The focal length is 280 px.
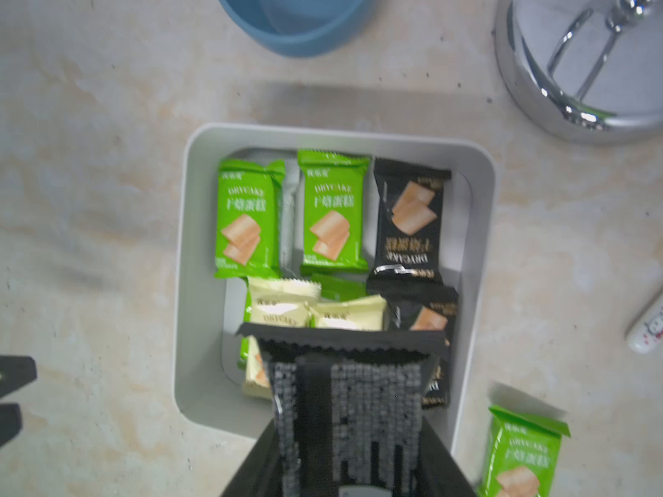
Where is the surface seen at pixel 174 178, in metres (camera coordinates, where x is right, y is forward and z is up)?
(-0.133, 0.249, 0.055)

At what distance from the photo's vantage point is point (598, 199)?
178 mm

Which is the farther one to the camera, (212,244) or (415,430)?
(212,244)

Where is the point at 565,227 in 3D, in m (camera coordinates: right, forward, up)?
(0.163, 0.183, 0.014)

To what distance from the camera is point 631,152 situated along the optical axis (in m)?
0.173

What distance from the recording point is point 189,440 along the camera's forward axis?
0.259m

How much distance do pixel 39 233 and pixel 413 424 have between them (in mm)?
372

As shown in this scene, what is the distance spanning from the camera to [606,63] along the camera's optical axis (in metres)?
0.158

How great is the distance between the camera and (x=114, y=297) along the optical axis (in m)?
0.270

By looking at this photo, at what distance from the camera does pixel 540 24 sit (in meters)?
0.166

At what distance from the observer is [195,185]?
18.7 cm

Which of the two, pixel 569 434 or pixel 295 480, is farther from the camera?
pixel 569 434

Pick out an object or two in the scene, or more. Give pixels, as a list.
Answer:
- chrome glass rack (646, 56)

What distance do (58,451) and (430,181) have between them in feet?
1.377

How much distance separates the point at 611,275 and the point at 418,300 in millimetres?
136

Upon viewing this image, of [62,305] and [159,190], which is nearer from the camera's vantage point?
[159,190]

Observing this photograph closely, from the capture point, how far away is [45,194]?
0.280 metres

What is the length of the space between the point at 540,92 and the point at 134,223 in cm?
32.7
